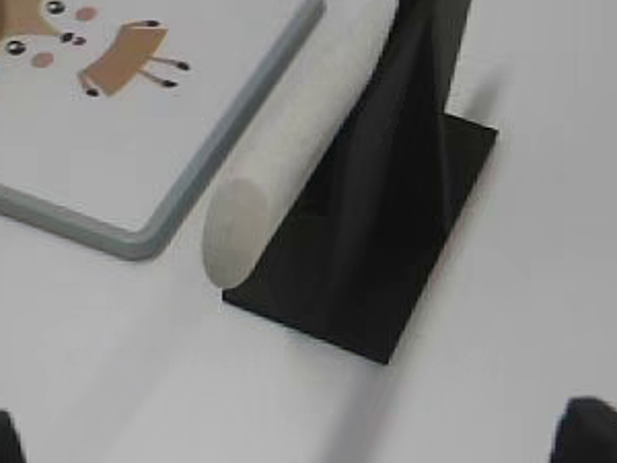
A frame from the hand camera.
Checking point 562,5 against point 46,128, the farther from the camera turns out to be point 562,5.
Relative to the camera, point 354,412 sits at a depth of 41.2 cm.
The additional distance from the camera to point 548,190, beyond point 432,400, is 8.5 cm.
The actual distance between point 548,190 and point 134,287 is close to 20.9 cm.
